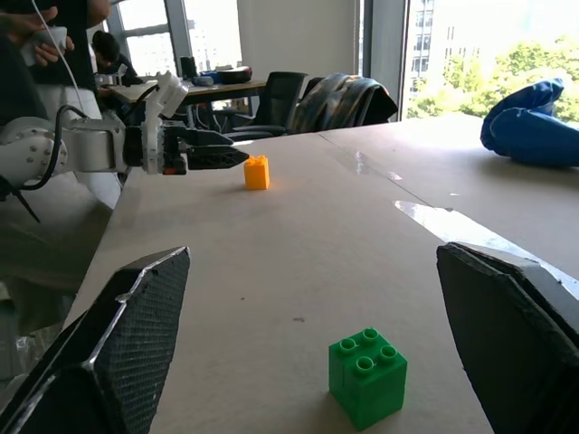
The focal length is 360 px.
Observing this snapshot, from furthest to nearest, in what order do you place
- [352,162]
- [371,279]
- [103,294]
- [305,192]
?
[352,162] → [305,192] → [371,279] → [103,294]

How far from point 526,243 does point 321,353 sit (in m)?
0.236

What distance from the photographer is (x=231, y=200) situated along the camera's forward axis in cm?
49.0

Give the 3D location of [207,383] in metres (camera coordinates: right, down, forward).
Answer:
(-0.048, 0.104, 0.226)

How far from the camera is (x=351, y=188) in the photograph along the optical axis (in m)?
0.495

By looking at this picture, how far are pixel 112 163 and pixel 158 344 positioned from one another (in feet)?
1.323

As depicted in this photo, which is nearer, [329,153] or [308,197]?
[308,197]

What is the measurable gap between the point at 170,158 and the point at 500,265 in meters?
0.418

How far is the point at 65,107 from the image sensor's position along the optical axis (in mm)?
406

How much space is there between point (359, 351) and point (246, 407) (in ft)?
0.248

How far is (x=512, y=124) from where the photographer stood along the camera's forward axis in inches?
20.39

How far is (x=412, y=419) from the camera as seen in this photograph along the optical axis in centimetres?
19.4

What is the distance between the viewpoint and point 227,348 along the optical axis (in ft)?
0.823

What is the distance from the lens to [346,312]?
0.897ft

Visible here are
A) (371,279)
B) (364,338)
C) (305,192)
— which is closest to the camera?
(364,338)

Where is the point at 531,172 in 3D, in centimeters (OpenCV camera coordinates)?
(35.1, -6.7, 49.8)

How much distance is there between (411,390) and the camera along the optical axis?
0.689ft

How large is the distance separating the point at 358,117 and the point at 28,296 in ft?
3.016

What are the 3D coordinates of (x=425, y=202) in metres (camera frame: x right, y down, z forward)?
(0.172, -0.020, 0.432)

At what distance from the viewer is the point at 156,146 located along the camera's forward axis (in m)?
0.419

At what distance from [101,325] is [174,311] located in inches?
1.05

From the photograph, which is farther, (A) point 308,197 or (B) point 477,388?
(A) point 308,197
